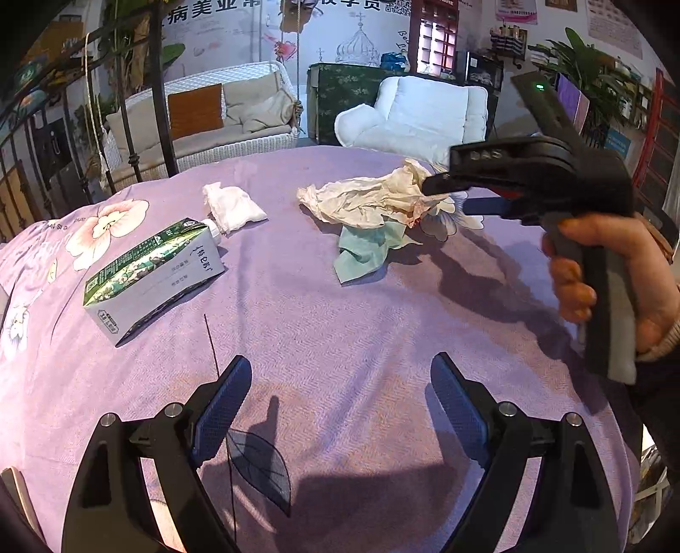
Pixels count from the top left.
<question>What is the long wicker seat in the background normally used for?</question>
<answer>Sitting on</answer>
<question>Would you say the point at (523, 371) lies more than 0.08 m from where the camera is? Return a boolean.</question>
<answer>True</answer>
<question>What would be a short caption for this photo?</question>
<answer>Carton and crumpled cloths on a floral-covered table</answer>
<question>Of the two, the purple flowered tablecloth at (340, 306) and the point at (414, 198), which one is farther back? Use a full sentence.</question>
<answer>Of the purple flowered tablecloth at (340, 306) and the point at (414, 198), the camera is farther from the point at (414, 198).</answer>
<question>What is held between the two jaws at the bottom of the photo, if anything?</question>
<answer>Nothing</answer>
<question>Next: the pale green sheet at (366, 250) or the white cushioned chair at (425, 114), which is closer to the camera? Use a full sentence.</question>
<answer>In this photo, of the pale green sheet at (366, 250) and the white cushioned chair at (425, 114), the one closer to the camera is the pale green sheet.</answer>
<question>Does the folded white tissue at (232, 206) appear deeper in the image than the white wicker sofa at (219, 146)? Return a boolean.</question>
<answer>False</answer>
